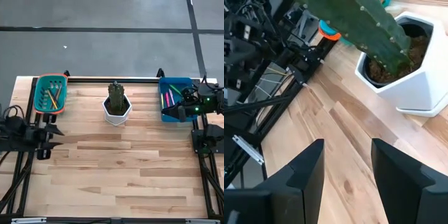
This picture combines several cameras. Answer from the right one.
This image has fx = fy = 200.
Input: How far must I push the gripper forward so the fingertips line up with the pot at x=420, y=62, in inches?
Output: The pot at x=420, y=62: 8.1 inches.
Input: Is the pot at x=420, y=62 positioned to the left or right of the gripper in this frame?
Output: Right, I think.
